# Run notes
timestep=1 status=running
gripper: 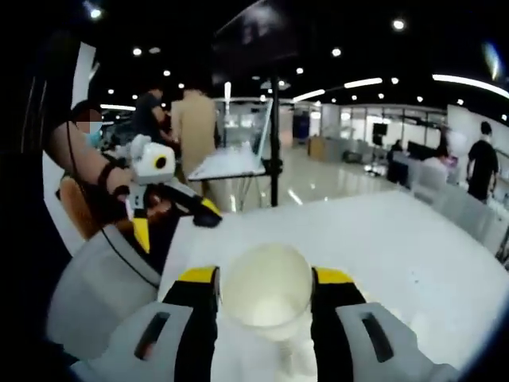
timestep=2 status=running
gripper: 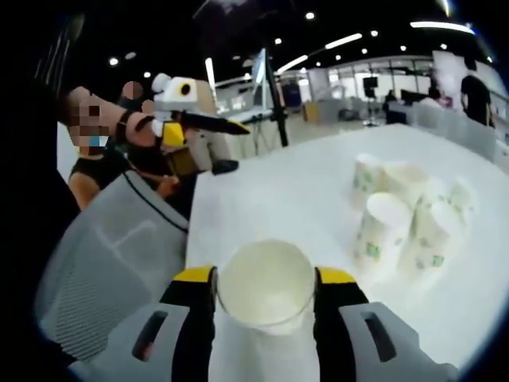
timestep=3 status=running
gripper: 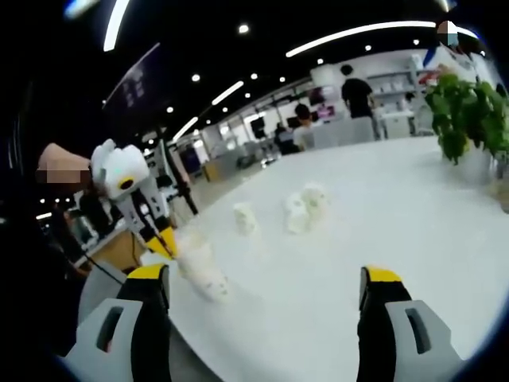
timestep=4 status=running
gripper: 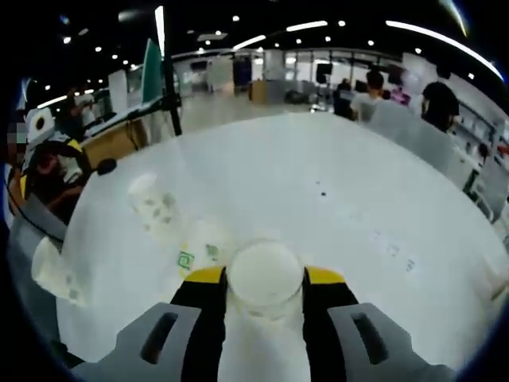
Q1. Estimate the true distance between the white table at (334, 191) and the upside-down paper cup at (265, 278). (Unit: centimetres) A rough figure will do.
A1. ~25 centimetres

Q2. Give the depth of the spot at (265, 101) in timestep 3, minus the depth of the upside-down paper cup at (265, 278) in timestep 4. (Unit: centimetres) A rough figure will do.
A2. 475 centimetres

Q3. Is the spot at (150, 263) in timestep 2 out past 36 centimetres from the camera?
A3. no

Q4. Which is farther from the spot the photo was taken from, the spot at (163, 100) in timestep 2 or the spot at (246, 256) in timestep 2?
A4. the spot at (163, 100) in timestep 2

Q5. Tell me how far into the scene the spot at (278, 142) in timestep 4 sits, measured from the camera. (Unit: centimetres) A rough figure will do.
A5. ~47 centimetres

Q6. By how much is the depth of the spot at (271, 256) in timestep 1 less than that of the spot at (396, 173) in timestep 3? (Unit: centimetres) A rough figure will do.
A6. 31 centimetres

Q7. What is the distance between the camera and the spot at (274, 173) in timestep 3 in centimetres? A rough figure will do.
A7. ~96 centimetres

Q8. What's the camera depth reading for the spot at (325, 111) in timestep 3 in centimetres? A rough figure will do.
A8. ~270 centimetres

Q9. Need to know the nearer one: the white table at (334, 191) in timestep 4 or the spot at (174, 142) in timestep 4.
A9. the white table at (334, 191) in timestep 4

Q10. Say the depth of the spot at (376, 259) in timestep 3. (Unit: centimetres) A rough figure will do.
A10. ~22 centimetres

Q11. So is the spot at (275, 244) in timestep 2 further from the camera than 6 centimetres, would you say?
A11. yes

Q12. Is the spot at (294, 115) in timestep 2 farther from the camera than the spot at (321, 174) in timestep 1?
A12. yes

